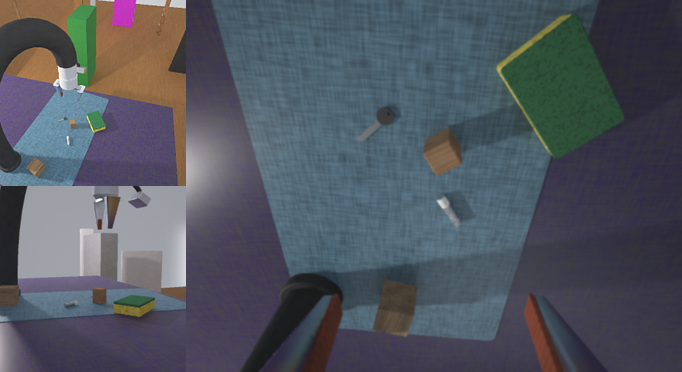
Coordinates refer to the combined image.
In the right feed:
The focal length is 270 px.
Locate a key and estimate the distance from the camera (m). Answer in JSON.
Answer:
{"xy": [380, 121], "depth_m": 0.281}

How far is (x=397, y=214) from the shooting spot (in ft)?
1.127

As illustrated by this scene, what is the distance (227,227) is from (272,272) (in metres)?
0.092

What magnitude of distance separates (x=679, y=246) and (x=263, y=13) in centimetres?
52.7

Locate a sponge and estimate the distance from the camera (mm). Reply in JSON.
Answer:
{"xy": [562, 86], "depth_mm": 232}

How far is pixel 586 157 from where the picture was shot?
29.6 centimetres

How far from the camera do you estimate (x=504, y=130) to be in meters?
0.283

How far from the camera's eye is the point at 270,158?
312 mm

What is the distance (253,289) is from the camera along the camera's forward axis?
1.417 ft

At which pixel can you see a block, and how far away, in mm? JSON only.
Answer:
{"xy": [443, 151], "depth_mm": 252}

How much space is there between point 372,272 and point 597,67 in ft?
1.181

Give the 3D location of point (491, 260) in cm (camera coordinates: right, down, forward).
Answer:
(7.9, 10.1, 37.5)

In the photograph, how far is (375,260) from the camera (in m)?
0.386

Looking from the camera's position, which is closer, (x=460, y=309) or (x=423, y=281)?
(x=423, y=281)

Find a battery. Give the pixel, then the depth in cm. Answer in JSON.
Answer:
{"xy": [448, 210], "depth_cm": 32.4}

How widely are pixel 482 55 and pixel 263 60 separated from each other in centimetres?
20.5

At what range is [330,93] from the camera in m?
0.272

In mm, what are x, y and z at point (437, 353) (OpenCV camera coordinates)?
(6, 304, 499)

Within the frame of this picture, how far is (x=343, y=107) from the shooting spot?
0.279m

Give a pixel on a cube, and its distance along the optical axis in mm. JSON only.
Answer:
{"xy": [395, 308], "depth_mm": 369}

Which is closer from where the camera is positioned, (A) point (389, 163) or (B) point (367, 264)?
(A) point (389, 163)

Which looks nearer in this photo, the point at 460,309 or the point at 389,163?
the point at 389,163
